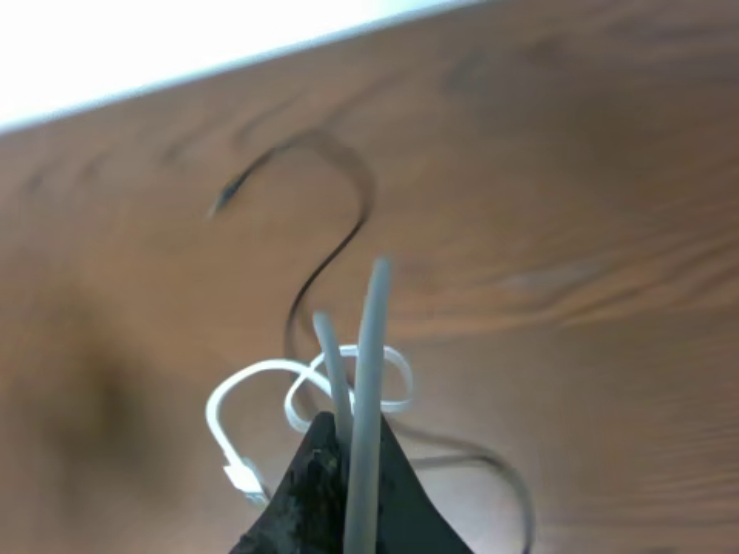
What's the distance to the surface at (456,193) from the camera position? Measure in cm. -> Depth: 49.5 cm.
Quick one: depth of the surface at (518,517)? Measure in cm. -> It's roughly 42.7 cm from the lens.
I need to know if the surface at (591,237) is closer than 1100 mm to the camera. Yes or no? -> yes
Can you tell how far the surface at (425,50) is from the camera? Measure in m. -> 0.533 m.
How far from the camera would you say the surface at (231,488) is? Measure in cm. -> Around 47.2 cm.
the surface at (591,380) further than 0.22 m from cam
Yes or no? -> yes
